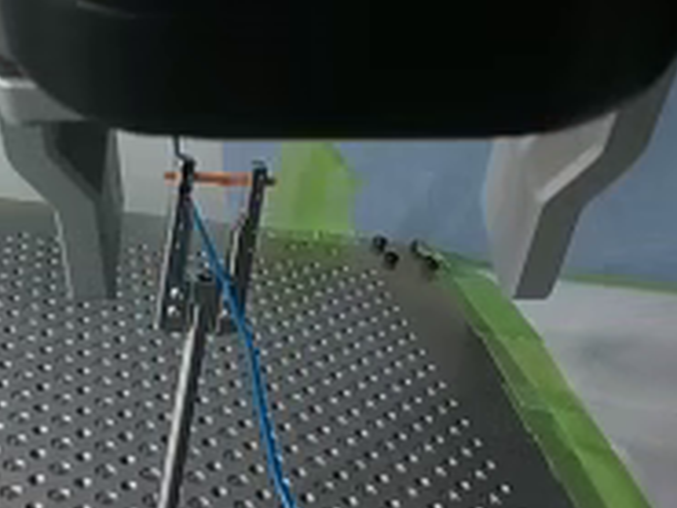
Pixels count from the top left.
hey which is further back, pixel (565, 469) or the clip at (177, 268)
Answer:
The more distant is pixel (565, 469).
